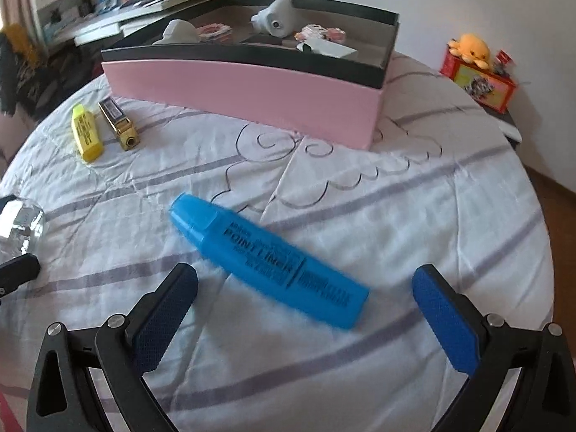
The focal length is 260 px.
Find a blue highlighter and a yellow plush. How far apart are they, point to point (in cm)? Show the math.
Blue highlighter: at (286, 273), depth ≈ 9.8 cm
Yellow plush: at (471, 49), depth ≈ 73.9 cm
Difference in the image plane ≈ 90.6 cm
Depth difference = 73.9 - 9.8 = 64.1 cm
Total distance = sqrt(difference in the image plane^2 + depth difference^2) = sqrt(90.6^2 + 64.1^2) = 111.0 cm
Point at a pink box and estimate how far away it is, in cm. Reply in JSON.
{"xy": [320, 96], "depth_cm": 14.8}
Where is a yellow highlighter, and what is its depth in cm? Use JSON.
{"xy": [89, 149], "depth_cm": 14.7}
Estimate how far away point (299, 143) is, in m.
0.17
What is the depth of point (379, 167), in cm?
15.4
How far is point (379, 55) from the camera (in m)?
0.27
